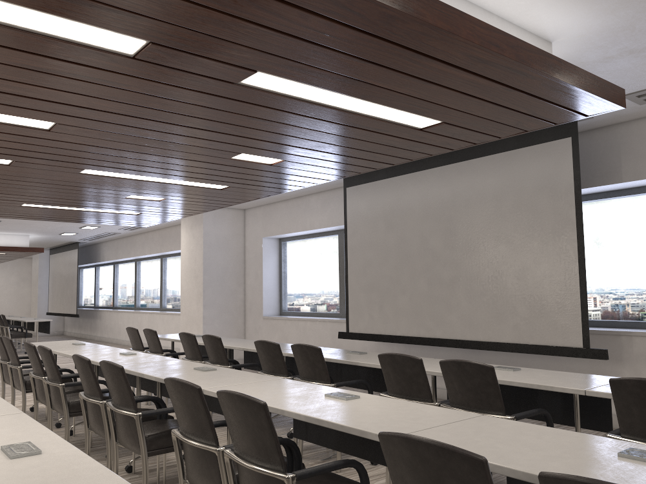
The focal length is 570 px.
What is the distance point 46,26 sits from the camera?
2424mm

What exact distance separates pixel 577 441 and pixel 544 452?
8.4 inches

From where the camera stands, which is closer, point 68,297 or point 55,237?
point 55,237

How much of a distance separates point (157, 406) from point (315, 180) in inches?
108

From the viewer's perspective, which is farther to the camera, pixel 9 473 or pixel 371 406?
pixel 371 406

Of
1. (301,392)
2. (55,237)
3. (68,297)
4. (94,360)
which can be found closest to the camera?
(301,392)

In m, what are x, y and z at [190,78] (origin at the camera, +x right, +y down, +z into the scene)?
(-0.70, -0.86, 3.01)

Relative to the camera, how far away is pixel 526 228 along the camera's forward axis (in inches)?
220

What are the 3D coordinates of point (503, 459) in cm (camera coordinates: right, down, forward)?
(58, 71, 185)

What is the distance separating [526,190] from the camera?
5.59 meters

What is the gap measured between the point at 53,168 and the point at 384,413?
12.9ft

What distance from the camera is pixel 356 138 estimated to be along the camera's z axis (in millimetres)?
4268

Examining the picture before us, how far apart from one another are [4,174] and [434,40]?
442cm

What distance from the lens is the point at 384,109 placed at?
3.59 metres

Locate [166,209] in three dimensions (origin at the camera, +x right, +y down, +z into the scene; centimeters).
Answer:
(-208, -43, 764)

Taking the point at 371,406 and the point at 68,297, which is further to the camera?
the point at 68,297

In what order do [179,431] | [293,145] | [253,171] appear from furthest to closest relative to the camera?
[253,171] > [293,145] > [179,431]

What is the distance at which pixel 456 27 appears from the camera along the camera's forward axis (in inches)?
100

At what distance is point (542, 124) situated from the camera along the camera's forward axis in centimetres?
393

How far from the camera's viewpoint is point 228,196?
6.67 metres

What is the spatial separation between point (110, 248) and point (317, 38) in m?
15.4

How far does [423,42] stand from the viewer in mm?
2610

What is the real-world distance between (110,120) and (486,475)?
322 centimetres
